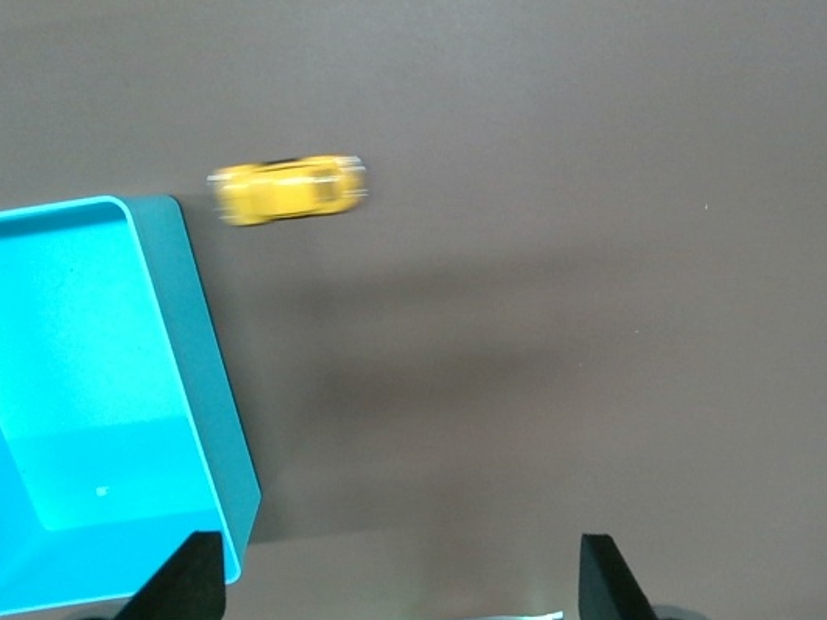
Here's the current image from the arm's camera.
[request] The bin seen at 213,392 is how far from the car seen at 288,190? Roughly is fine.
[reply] 18 cm
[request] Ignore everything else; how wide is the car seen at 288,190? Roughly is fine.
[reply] 4 cm
